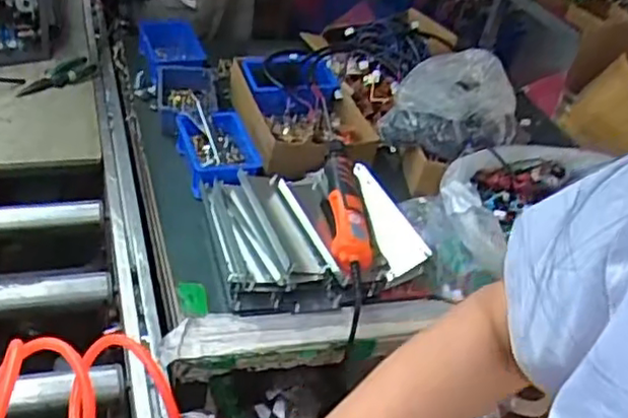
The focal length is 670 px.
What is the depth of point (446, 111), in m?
0.966
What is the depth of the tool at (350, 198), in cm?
86.5
